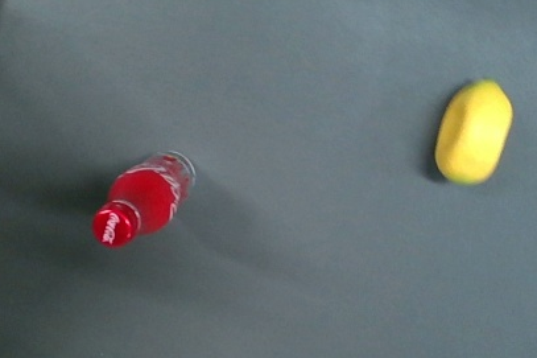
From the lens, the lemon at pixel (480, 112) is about 409 millimetres away.
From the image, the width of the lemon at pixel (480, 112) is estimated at 52 millimetres.
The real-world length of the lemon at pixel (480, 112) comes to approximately 87 millimetres.
